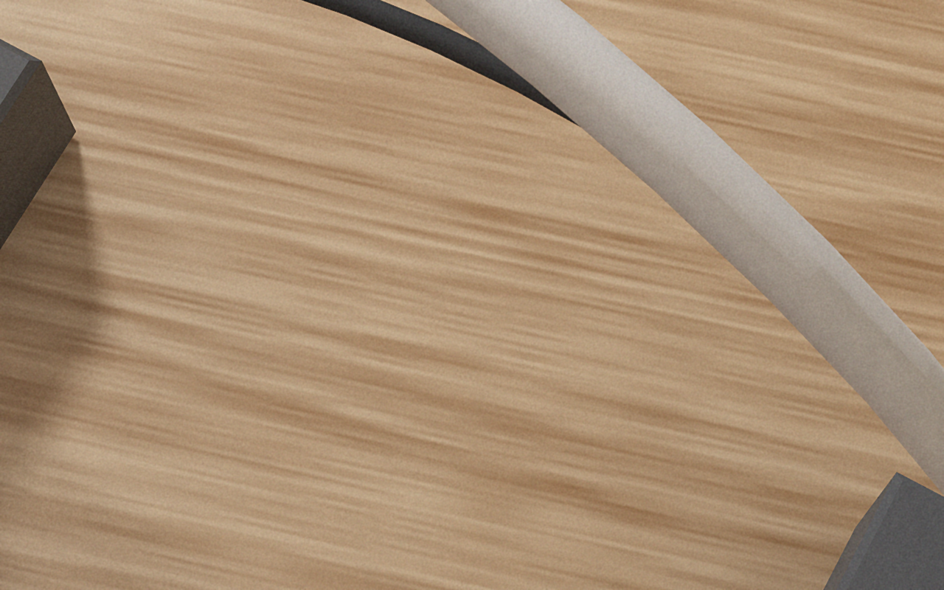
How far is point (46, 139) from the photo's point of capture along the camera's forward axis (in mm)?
603

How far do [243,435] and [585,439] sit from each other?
0.287 feet

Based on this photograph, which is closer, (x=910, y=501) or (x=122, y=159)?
(x=910, y=501)

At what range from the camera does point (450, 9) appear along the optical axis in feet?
1.10

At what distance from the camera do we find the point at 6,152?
58.1 cm

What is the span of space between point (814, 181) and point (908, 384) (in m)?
0.28

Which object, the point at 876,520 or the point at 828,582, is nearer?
the point at 876,520

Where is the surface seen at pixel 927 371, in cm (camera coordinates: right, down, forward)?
(6.7, 1.1, 34.0)

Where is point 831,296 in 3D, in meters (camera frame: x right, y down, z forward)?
(0.051, 0.000, 0.333)

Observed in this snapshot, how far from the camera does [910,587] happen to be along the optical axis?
20.30 inches

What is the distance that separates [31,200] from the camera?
0.61 meters

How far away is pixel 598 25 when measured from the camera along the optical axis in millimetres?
629

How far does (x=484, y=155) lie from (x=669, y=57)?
0.06 meters

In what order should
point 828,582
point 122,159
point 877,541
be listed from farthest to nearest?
1. point 122,159
2. point 828,582
3. point 877,541

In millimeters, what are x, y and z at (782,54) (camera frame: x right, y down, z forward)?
(84, -65, 626)

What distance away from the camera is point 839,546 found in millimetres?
587

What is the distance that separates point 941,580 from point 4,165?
0.822 feet

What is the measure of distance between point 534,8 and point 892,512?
22.6cm

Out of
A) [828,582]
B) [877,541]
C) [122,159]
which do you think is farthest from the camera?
[122,159]

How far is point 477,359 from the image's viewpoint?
0.60 m

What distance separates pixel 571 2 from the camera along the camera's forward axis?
631 mm

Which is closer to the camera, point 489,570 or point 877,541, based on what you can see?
point 877,541

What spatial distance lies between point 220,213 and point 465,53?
0.18 metres
